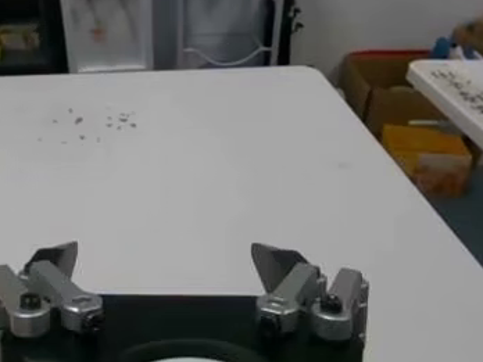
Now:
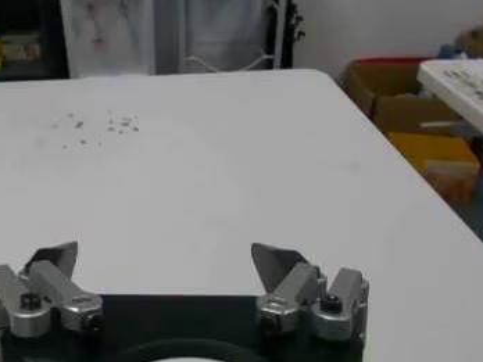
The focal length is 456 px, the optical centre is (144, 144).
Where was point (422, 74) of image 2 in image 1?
[411, 74]
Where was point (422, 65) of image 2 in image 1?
[411, 65]
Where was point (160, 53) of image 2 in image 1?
[158, 45]
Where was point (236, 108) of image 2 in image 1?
[231, 105]
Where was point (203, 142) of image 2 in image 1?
[198, 138]
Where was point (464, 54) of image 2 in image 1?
[459, 48]
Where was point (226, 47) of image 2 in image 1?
[224, 38]
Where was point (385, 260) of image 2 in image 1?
[366, 254]
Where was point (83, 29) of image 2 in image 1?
[82, 20]
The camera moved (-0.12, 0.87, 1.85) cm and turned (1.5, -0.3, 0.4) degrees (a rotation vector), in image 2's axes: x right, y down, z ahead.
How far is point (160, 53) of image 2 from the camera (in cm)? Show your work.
Same point in image 1: (158, 45)
Lens distortion: small
Corrected for the turn = (158, 45) rotated by (-1.5, 0.3, -0.4) degrees = (160, 57)
Parallax in y = 57 - 53 = 4 px, too small to triangulate
Depth ≈ 191.2 cm
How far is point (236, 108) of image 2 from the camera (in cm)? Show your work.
Same point in image 1: (231, 105)
Lens distortion: small
Corrected for the turn = (231, 105) rotated by (-1.5, 0.3, -0.4) degrees = (233, 116)
Parallax in y = 116 - 108 = 8 px, too small to triangulate
Depth ≈ 55.7 cm
